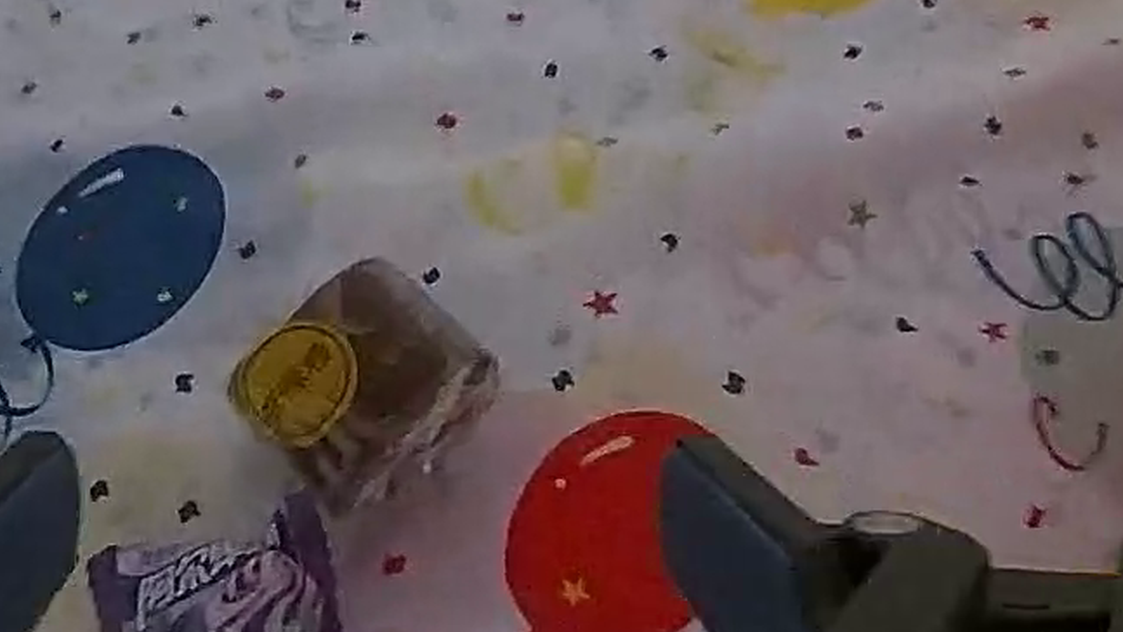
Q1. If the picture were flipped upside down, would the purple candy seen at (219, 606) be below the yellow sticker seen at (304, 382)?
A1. no

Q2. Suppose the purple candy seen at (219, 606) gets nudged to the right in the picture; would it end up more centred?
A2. yes

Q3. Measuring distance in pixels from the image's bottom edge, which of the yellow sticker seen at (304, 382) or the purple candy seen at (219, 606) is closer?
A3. the purple candy

